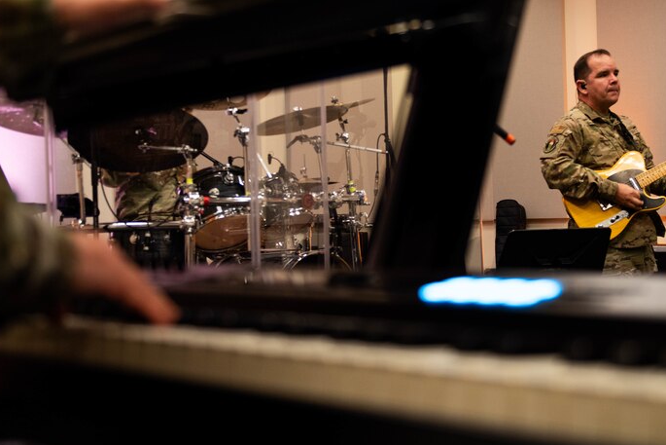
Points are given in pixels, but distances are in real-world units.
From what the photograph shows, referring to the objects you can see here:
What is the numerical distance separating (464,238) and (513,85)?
7313 millimetres

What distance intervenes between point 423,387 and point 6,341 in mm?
641

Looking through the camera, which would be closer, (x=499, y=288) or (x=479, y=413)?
(x=479, y=413)

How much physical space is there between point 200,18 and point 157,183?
3.13 meters

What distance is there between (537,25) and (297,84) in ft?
23.9

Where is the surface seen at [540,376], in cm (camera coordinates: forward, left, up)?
(65, -16, -12)

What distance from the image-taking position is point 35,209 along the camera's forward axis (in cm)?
394

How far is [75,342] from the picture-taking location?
1032mm

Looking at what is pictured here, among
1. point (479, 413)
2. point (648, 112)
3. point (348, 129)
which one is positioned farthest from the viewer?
point (648, 112)

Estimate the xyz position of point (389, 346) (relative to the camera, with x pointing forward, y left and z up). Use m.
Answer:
(0.82, -0.05, -0.12)

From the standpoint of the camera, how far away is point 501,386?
641 mm

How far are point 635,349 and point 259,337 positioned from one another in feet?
1.33

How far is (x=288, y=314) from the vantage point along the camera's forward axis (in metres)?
1.02

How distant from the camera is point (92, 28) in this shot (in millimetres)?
1244

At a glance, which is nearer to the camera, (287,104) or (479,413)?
(479,413)

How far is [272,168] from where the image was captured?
227 inches

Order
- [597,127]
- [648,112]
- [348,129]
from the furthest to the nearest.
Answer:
[648,112] → [348,129] → [597,127]

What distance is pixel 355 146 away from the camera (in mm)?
5421

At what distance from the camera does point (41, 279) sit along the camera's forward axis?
795mm

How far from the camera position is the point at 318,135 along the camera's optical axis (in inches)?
204

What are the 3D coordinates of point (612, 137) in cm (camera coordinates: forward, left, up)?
(457, -151, 46)

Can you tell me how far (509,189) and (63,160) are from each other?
183 inches
